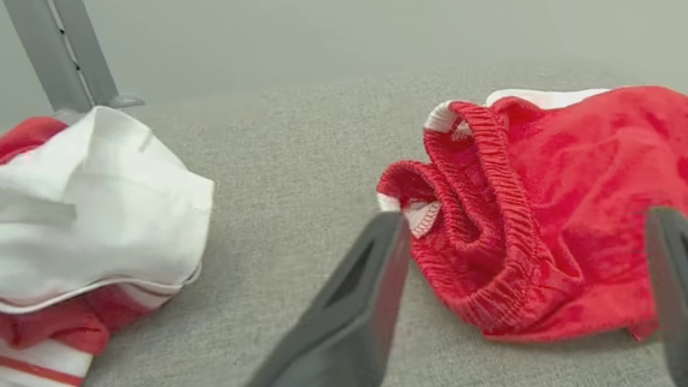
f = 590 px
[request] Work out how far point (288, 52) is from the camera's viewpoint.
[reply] 0.784m
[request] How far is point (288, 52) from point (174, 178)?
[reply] 0.554m
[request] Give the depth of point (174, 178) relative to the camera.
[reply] 0.258m
